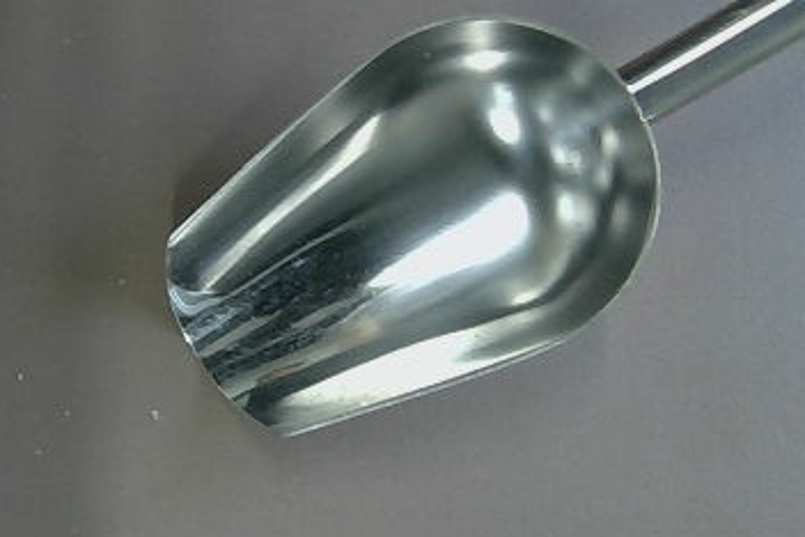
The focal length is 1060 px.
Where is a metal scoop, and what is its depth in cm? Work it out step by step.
Pixel: (423, 221)
Opposite edges: (481, 19), (647, 241)
Size in pixels = √((647 - 481)² + (241 - 19)²) = 277 px
Real size ≈ 7.8 cm
Distance = focal length × real size / size in pixels = 1060 × 7.8 / 277 = 29.8 cm
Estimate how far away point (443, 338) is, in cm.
31.3
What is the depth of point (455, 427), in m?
0.34
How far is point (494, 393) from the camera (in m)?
0.34
